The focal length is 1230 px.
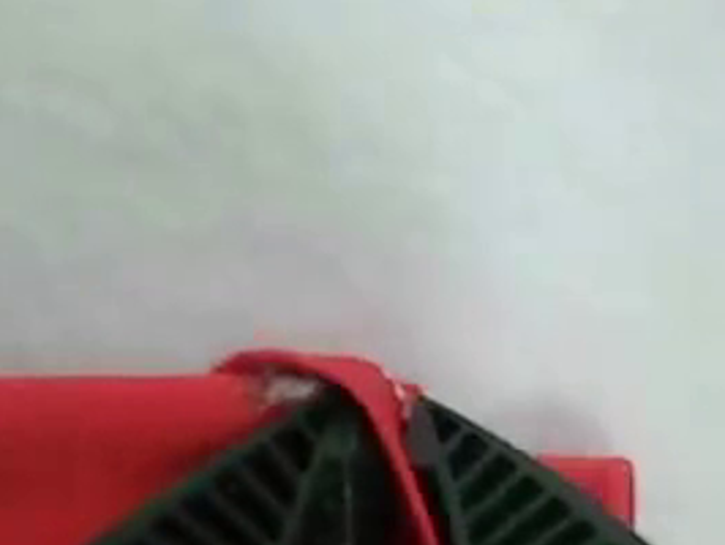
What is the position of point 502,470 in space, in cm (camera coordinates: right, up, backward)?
(1.3, -1.8, -11.4)

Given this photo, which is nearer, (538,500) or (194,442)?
(538,500)

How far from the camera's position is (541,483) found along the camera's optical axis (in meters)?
0.110

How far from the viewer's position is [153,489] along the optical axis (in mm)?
129

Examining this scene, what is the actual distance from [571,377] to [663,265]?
1.5cm

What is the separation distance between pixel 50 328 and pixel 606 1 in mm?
66

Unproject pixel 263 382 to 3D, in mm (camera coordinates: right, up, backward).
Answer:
(-10, -11, -128)

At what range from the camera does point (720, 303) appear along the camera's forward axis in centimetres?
12.0

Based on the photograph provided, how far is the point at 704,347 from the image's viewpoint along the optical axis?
4.79 inches

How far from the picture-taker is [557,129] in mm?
119

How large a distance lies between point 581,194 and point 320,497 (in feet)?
0.127

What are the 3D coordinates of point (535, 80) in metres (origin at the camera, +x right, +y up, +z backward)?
(0.017, 0.019, -0.118)

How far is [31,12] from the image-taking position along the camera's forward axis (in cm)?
12.4

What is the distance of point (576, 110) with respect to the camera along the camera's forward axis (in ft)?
0.388

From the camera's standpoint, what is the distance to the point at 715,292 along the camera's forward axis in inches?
4.74

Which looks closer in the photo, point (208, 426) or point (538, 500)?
point (538, 500)

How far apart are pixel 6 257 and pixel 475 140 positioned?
50mm

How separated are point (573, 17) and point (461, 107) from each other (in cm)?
1.4

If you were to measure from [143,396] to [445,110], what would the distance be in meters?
0.043

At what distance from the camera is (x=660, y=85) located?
0.382 feet
